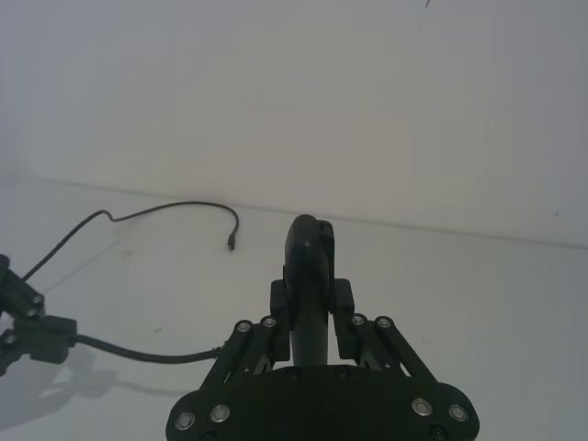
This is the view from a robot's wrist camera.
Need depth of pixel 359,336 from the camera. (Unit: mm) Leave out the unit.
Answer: 145
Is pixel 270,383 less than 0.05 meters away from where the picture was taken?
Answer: No.
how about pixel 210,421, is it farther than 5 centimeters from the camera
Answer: Yes.
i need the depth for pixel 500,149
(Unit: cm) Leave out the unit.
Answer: 52.4
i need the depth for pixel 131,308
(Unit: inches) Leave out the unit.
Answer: 16.4
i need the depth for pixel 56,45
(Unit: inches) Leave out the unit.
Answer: 22.2
